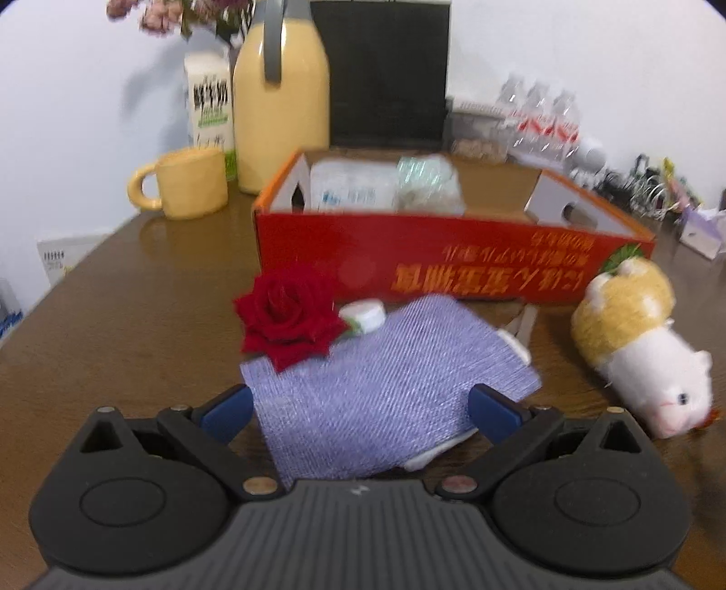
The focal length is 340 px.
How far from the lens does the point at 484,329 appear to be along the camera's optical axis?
0.192 metres

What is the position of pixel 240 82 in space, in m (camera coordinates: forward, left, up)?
(0.358, 0.159, 0.292)

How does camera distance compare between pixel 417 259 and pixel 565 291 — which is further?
pixel 565 291

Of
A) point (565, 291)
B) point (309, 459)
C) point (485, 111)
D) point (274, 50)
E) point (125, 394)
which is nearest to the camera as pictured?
point (309, 459)

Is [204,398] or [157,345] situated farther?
[157,345]

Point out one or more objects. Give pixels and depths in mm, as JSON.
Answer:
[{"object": "yellow mug", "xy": [190, 182], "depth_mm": 354}, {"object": "red rose", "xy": [290, 317], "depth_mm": 161}, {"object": "purple cloth pouch", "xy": [385, 395], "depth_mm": 157}, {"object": "red cardboard box", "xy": [453, 267], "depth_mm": 217}]

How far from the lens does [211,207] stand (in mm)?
387

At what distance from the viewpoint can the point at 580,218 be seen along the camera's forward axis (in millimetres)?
317

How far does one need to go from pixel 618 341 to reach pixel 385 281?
0.154 meters

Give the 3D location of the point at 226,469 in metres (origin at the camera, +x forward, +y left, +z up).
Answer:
(0.064, 0.030, -0.037)

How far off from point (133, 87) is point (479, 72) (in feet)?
2.493

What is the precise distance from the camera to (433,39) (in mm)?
416

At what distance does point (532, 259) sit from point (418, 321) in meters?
0.096

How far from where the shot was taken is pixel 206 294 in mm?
244

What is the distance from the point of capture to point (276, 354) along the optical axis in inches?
6.49

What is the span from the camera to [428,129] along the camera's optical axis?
0.508m

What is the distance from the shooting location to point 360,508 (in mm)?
52

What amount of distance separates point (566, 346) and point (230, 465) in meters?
0.222
